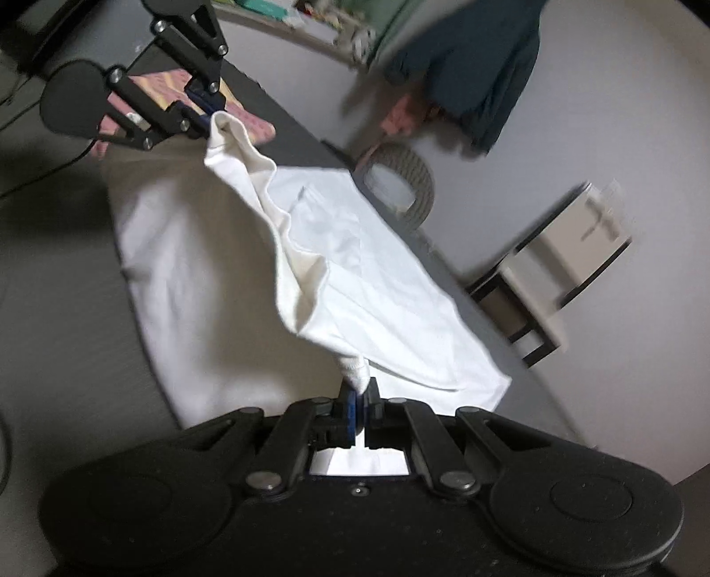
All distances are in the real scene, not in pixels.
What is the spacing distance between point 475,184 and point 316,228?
4.365 ft

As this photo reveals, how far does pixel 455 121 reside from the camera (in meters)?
1.255

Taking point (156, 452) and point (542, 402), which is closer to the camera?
point (156, 452)

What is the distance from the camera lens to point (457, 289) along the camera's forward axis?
0.536 metres

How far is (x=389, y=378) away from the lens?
314mm

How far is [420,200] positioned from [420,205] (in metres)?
0.026

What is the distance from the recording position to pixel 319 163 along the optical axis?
1.682ft

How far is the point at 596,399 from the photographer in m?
1.450

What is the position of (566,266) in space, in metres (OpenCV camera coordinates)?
(0.945, -0.191, 1.301)

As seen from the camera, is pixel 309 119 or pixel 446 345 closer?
pixel 446 345

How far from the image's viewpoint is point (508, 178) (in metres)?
1.368

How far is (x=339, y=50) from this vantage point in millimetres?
960

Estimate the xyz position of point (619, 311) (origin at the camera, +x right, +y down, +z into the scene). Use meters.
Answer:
(1.282, 0.014, 1.273)

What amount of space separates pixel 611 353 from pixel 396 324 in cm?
160.8

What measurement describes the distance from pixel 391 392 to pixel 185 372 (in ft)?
0.634

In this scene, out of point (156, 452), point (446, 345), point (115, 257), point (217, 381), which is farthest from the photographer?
point (446, 345)

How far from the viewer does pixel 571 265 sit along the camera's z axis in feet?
4.223

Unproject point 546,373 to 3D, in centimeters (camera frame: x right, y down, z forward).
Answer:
(100.5, 34.8, 156.4)

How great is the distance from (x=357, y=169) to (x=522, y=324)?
1068 millimetres

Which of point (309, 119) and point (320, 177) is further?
point (309, 119)

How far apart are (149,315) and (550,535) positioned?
22.1 cm

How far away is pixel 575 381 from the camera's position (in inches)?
58.61

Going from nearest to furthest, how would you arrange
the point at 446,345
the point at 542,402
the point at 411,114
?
the point at 446,345 → the point at 542,402 → the point at 411,114
